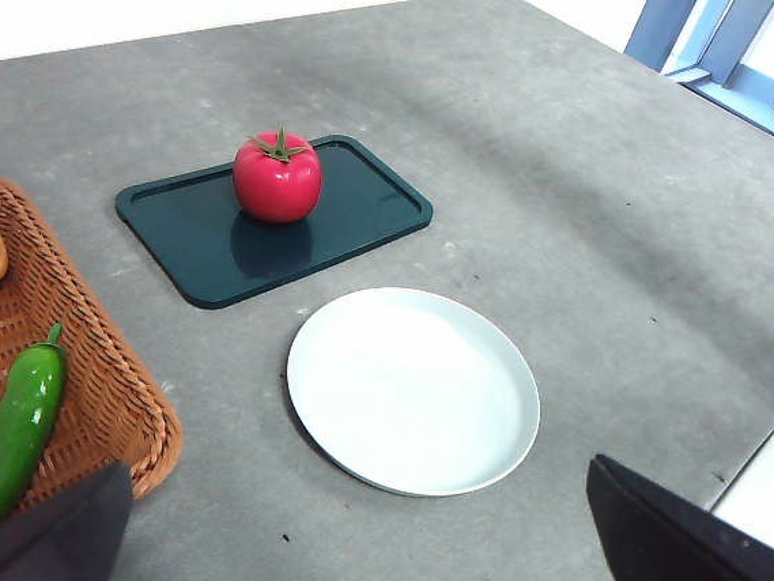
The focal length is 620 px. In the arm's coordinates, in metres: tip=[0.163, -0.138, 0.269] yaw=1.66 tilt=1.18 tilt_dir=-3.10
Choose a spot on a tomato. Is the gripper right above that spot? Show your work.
Tomato: at (275, 170)
Spot straight below the gripper: below the image
Gap right in the image ≈ -0.055 m
Gap up in the image ≈ 0.403 m
Image right, in the arm's axes = (cos(yaw), sin(yaw)) = (cos(1.66), sin(1.66)) = (-0.089, 0.996)
Image up, in the arm's axes = (-sin(yaw), cos(yaw)) = (-0.996, -0.089)
Move = gap right * image right + gap up * image up = -0.055 * (-0.089, 0.996) + 0.403 * (-0.996, -0.089) = (-0.396, -0.091) m
New position = tip + move = (0.163, -0.138) + (-0.396, -0.091) = (-0.233, -0.229) m
Length of the move = sqrt((-0.396)^2 + (-0.091)^2) = 0.406 m
Lined up (within 0.02 m)? 0.406 >= 0.02, so no
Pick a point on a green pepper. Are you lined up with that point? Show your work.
Green pepper: at (27, 408)
Spot straight below the gripper: below the image
Gap right in the image ≈ -0.171 m
Gap up in the image ≈ 0.159 m
Image right, in the arm's axes = (cos(yaw), sin(yaw)) = (cos(1.66), sin(1.66)) = (-0.089, 0.996)
Image up, in the arm's axes = (-sin(yaw), cos(yaw)) = (-0.996, -0.089)
Move = gap right * image right + gap up * image up = -0.171 * (-0.089, 0.996) + 0.159 * (-0.996, -0.089) = (-0.143, -0.184) m
New position = tip + move = (0.163, -0.138) + (-0.143, -0.184) = (0.020, -0.322) m
Length of the move = sqrt((-0.143)^2 + (-0.184)^2) = 0.233 m
Lined up (within 0.02 m)? 0.233 >= 0.02, so no
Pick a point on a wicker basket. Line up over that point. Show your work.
Wicker basket: at (114, 415)
Spot straight below the gripper: below the image
Gap right in the image ≈ -0.124 m
Gap up in the image ≈ 0.163 m
Image right, in the arm's axes = (cos(yaw), sin(yaw)) = (cos(1.66), sin(1.66)) = (-0.089, 0.996)
Image up, in the arm's axes = (-sin(yaw), cos(yaw)) = (-0.996, -0.089)
Move = gap right * image right + gap up * image up = -0.124 * (-0.089, 0.996) + 0.163 * (-0.996, -0.089) = (-0.151, -0.138) m
New position = tip + move = (0.163, -0.138) + (-0.151, -0.138) = (0.012, -0.276) m
Length of the move = sqrt((-0.151)^2 + (-0.138)^2) = 0.205 m
Already lined up (within 0.02 m)? 0.205 >= 0.02, so no
